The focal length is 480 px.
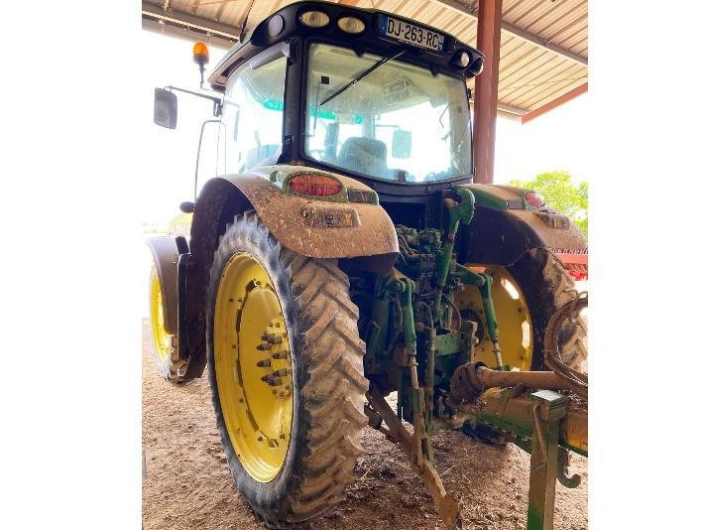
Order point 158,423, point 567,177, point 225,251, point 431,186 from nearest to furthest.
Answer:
point 225,251 < point 431,186 < point 158,423 < point 567,177

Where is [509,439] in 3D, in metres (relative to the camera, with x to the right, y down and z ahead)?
(0.80, 0.89, 2.43)

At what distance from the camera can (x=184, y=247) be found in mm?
2885

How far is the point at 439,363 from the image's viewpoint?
7.22 ft

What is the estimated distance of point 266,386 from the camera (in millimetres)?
2162

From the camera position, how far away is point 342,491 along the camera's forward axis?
64.1 inches

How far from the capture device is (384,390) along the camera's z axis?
223 cm

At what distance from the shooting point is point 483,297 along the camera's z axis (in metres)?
2.25

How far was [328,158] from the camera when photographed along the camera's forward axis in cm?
221

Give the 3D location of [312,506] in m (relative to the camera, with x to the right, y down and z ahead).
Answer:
(-0.14, 0.82, 1.63)

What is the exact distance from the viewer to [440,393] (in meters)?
2.10

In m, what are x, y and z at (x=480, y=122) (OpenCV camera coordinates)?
(1.31, -1.46, 4.95)

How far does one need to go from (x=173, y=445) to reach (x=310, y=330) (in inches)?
60.7

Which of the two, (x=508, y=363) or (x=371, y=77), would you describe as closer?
(x=371, y=77)

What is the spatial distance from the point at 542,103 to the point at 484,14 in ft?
6.52

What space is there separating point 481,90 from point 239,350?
3.94m

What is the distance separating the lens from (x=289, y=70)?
2165 millimetres

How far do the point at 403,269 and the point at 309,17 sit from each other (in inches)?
46.1

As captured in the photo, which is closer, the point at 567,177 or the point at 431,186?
the point at 431,186

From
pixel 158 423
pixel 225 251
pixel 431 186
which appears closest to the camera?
pixel 225 251

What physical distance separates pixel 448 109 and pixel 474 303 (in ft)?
3.43

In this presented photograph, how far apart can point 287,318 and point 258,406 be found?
779 millimetres
